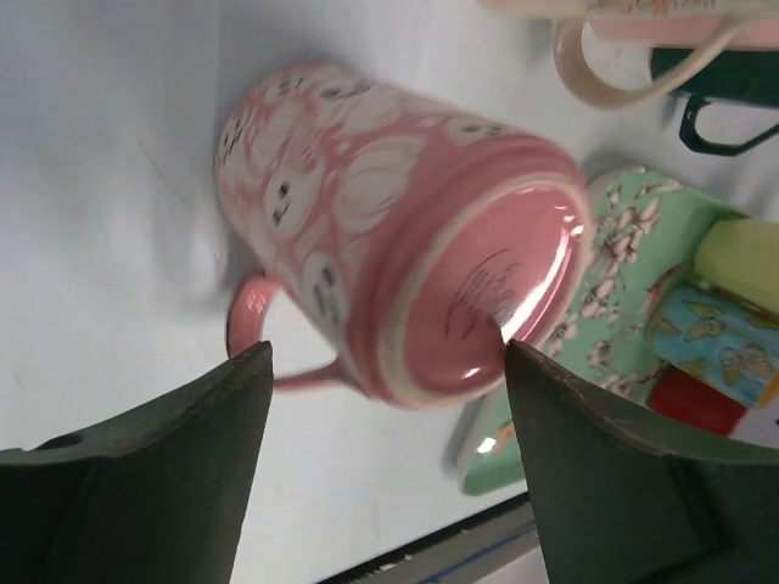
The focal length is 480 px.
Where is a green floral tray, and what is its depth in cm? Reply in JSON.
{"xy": [653, 219], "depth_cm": 39.9}
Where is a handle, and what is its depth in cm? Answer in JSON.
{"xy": [258, 291], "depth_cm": 21.7}
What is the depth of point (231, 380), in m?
0.113
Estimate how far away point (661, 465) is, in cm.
6.2
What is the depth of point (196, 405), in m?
0.094
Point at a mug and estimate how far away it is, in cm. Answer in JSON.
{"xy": [420, 225], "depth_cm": 10.9}
